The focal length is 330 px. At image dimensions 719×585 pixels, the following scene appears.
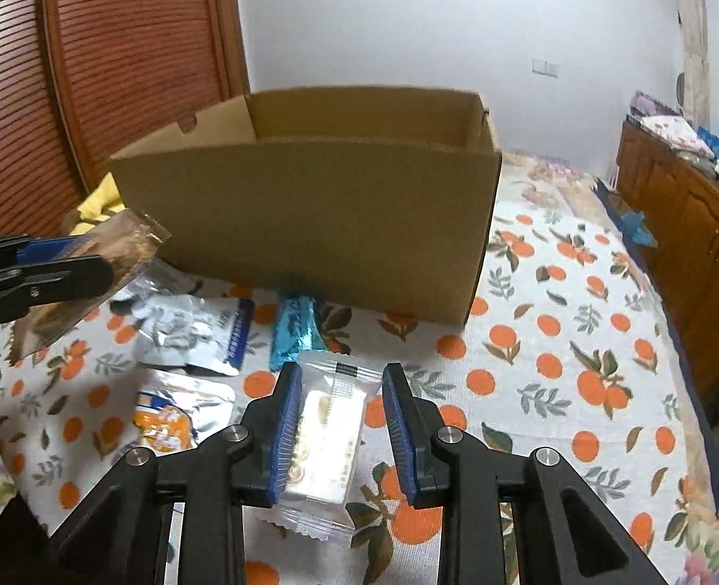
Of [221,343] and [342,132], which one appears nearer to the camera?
[221,343]

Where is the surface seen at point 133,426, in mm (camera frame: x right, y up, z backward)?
(-146, -89, -165)

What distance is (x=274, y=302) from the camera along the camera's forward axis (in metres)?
0.249

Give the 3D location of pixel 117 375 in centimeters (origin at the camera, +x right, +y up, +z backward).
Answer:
(-18.1, -6.4, -19.3)

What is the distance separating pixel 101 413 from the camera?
0.168 m

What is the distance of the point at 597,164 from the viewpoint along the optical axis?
5.505 ft

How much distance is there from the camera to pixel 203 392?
18.7cm

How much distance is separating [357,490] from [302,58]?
2.317 metres

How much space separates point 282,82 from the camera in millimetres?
1892

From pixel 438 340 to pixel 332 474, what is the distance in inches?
5.39

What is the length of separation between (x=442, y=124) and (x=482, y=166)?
23.7cm

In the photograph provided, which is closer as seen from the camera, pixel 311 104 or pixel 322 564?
pixel 322 564

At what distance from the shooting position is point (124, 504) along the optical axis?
4.7 cm

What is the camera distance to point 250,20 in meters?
1.573

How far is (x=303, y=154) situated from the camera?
16.5cm

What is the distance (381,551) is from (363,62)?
2.218 m

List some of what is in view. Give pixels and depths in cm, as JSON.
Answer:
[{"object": "silver packets", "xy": [188, 330], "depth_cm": 20.5}, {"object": "white-wrapped snack", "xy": [330, 429], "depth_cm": 10.7}]

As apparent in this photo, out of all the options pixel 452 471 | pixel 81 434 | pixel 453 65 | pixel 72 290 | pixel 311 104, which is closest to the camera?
pixel 452 471
